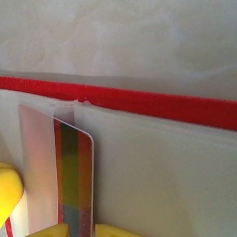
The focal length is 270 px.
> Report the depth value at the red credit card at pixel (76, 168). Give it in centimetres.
Roughly 9.3 cm.
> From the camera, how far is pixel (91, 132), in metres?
Approximately 0.086 m.
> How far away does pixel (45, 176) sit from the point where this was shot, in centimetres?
Roughly 10.9 cm from the viewpoint.
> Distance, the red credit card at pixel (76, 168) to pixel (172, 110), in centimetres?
Approximately 4.1 cm.
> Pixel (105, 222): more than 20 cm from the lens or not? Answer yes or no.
No.
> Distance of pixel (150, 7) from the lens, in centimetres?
I'd estimate 7.3 cm.
